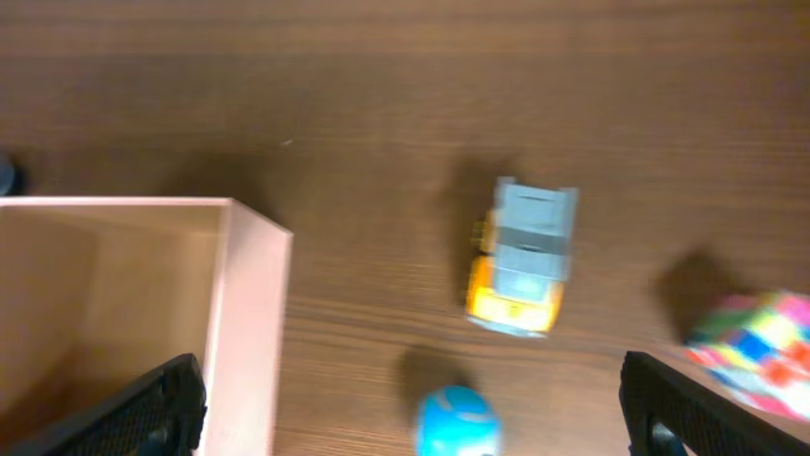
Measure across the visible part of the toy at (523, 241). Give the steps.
Physical span ≈ 10.5 cm
Opposite edges: (507, 333), (533, 188)
Apparent span = sqrt((533 - 507)^2 + (333 - 188)^2) = 147 px
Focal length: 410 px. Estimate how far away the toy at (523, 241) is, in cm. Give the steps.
Distance = focal length * physical span / apparent span = 410 * 10.5 / 147 = 29.3 cm
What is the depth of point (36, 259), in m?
0.319
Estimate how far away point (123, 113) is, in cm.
41.1
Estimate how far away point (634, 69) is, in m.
0.367
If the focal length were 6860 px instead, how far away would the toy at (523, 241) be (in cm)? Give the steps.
Distance = focal length * physical span / apparent span = 6860 * 10.5 / 147 = 490.0 cm
